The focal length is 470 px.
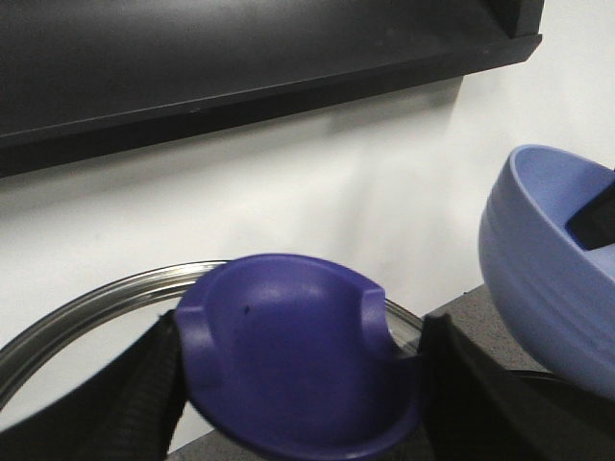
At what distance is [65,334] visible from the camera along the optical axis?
0.161 meters

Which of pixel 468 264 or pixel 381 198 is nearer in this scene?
pixel 381 198

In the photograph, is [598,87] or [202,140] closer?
[202,140]

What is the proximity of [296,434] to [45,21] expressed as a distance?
246 mm

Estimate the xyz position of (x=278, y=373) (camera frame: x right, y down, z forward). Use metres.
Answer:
(-0.007, 0.039, 0.113)

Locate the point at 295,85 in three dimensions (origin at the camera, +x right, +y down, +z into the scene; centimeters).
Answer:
(-0.8, -8.1, 30.6)

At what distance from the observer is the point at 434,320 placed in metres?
0.108

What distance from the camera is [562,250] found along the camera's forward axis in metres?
0.207

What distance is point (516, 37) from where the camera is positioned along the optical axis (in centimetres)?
40.0

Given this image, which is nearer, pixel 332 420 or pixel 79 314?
pixel 332 420

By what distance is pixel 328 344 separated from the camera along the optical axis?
0.402 ft

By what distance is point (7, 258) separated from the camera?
0.303m

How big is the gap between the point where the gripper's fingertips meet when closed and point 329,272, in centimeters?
2.4

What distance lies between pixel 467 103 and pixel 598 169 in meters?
0.209

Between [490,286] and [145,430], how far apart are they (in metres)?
0.217

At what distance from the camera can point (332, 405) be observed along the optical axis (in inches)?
4.29

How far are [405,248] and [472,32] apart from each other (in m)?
0.232

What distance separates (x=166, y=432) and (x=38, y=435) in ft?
0.115

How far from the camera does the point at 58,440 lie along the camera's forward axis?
0.204 feet

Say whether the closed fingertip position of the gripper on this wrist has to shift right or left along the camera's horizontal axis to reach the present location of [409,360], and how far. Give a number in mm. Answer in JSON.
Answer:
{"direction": "right", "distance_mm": 24}

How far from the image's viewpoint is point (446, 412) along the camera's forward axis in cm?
9.4

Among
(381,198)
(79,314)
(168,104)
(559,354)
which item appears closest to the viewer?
(79,314)

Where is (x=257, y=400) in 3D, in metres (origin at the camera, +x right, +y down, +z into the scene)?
(-0.011, 0.042, 0.106)

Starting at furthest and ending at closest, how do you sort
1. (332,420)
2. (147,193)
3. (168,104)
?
1. (147,193)
2. (168,104)
3. (332,420)

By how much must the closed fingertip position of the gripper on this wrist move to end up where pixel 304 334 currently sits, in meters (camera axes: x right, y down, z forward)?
(-0.001, -0.001, 0.007)

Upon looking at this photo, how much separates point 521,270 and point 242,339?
0.543ft

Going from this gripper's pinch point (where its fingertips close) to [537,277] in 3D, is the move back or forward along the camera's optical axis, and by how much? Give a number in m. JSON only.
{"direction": "forward", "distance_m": 0.104}
